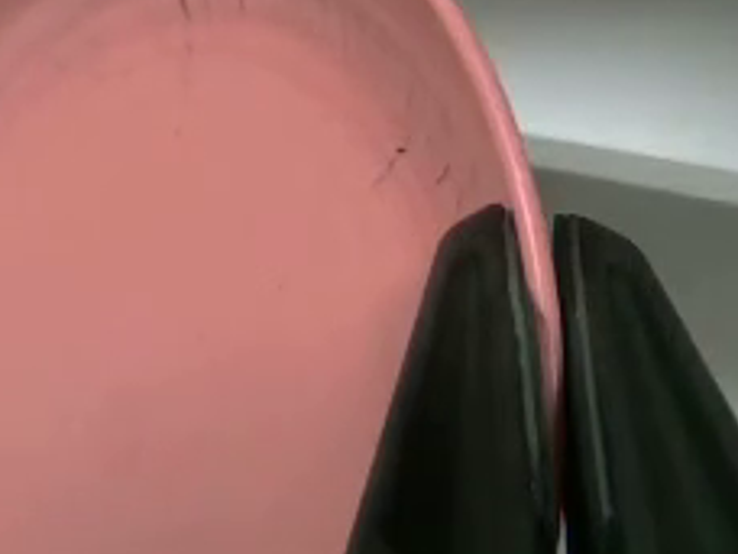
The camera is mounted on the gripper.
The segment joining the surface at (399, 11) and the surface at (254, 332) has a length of 2.3 inches.
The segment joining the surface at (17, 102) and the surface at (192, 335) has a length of 2.5 inches.
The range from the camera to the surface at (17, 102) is 8.4 inches.
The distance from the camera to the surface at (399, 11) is 6.0 inches.
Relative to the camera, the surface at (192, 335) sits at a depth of 7.4 inches.
